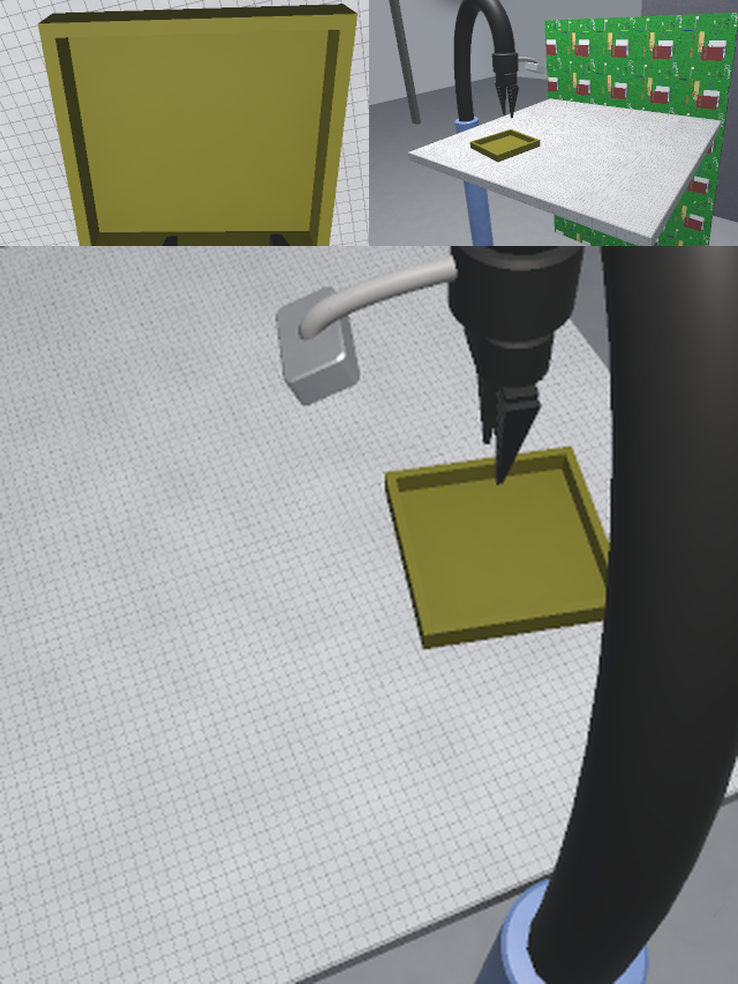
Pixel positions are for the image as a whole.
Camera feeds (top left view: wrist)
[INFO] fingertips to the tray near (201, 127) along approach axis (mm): 96
